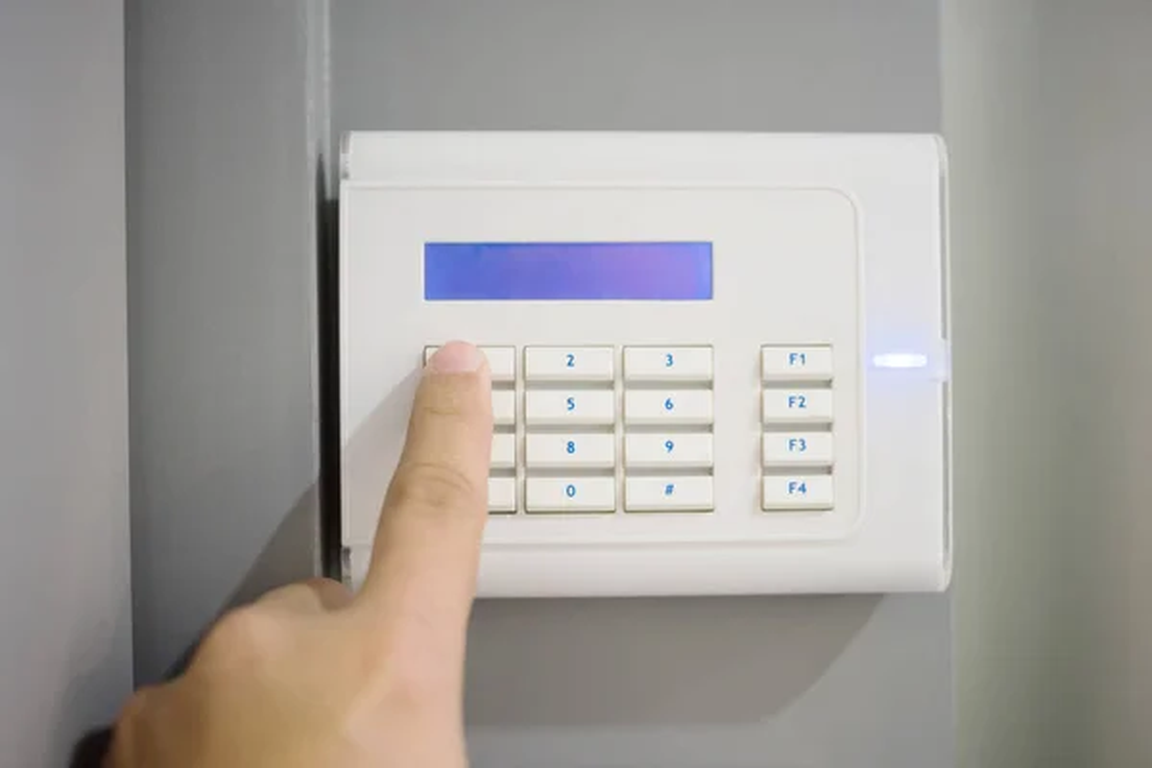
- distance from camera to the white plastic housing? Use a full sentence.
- From where the picture was taken, the white plastic housing is about 0.316 m away.
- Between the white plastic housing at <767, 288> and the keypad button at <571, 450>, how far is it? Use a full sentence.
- The distance from the keypad button at <571, 450> to the white plastic housing at <767, 288> is 0.060 m.
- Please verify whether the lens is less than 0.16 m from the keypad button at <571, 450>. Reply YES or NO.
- NO.
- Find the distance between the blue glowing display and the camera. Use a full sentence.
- The distance from the camera to the blue glowing display is 0.314 m.
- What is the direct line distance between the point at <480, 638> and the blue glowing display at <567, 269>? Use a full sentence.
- Measured point to point, the point at <480, 638> and the blue glowing display at <567, 269> are 0.094 m apart.
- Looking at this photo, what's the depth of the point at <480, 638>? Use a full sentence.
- Seen from the camera, the point at <480, 638> lies at a depth of 0.331 m.
